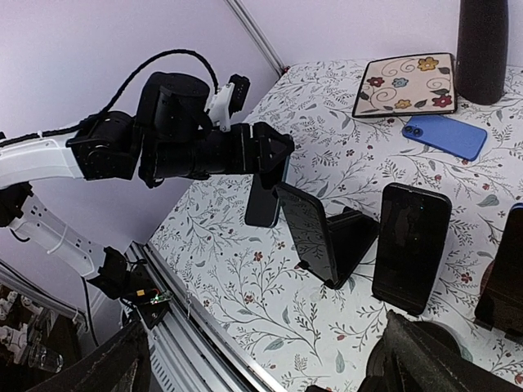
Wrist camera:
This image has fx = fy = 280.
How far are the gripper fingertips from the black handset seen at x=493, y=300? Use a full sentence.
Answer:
The Euclidean distance from the gripper fingertips to the black handset seen at x=493, y=300 is 263 mm.
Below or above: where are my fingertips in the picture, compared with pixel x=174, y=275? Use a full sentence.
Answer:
The fingertips appear below pixel x=174, y=275 in the picture.
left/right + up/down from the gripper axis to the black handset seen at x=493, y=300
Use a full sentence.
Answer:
In the gripper's frame, pointing the fingers straight at the black handset seen at x=493, y=300 calls for a shift of 234 mm right and 96 mm down.
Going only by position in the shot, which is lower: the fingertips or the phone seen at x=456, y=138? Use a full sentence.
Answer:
The fingertips are lower in the shot.
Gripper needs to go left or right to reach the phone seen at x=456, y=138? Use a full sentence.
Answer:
Measured against the claw, the phone seen at x=456, y=138 lies right.
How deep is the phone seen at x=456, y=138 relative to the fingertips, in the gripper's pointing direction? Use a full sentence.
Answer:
The phone seen at x=456, y=138 lies ahead of the gripper tips, along the gripper axis, by 309 mm.
